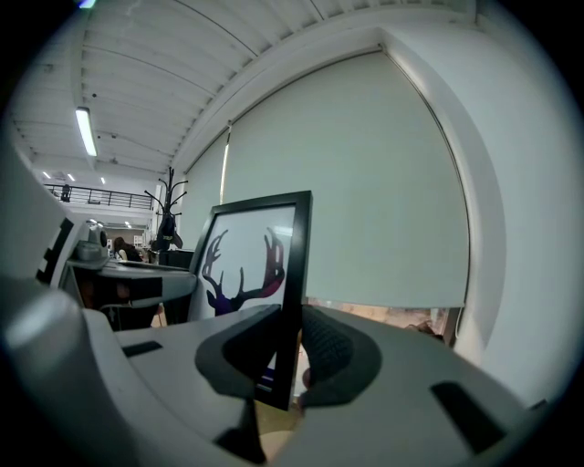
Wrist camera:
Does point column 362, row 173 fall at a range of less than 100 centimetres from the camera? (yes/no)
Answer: yes
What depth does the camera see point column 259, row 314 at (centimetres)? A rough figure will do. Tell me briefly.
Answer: Seen from the camera, point column 259, row 314 lies at a depth of 9 centimetres.
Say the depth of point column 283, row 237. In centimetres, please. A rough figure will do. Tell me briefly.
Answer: From where the picture was taken, point column 283, row 237 is about 13 centimetres away.
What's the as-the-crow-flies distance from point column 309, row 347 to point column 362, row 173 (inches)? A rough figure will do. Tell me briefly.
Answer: Measured in 3D, the distance from point column 309, row 347 to point column 362, row 173 is 28 inches.
